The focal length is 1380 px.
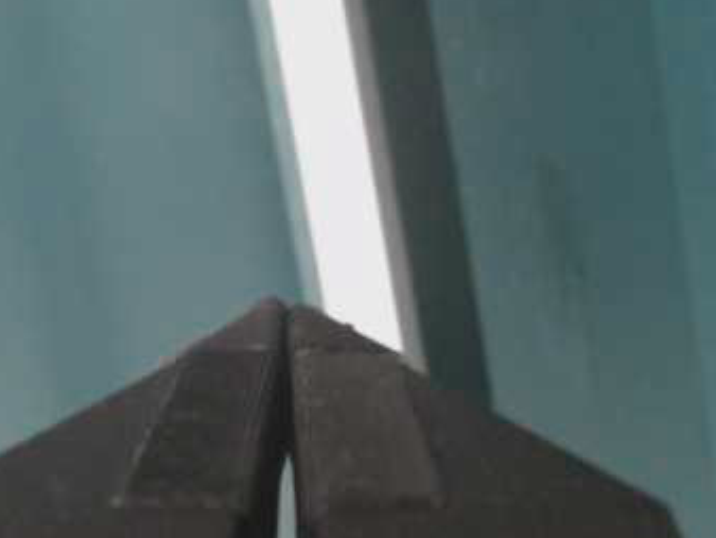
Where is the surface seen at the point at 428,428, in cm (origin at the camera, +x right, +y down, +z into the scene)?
(0.5, 1.2, 10.0)

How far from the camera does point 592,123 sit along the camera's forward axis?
0.324 meters

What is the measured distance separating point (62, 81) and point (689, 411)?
172 millimetres

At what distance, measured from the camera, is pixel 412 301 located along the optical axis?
33.6 centimetres

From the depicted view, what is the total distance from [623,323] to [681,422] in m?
0.028

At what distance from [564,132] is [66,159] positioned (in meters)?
0.122

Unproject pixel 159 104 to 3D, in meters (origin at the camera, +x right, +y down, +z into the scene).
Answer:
(-0.048, -0.040, 0.336)

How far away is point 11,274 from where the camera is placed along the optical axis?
0.348m

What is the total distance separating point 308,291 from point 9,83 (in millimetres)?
91

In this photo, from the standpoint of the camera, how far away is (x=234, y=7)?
1.081ft

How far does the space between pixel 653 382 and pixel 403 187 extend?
0.075 m

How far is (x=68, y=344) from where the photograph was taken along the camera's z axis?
34.9cm

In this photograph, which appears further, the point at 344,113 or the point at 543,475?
the point at 344,113

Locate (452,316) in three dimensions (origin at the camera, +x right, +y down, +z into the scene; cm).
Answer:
(2.3, 1.2, 33.5)

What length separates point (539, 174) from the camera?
32.7 centimetres

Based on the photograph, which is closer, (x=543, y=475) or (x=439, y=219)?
(x=543, y=475)

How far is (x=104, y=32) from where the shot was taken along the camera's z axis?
335mm

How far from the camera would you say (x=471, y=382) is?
33.7 cm

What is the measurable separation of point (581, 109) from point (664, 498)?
0.314ft

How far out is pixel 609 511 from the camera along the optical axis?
0.086 m

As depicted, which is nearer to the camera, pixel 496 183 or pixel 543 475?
pixel 543 475
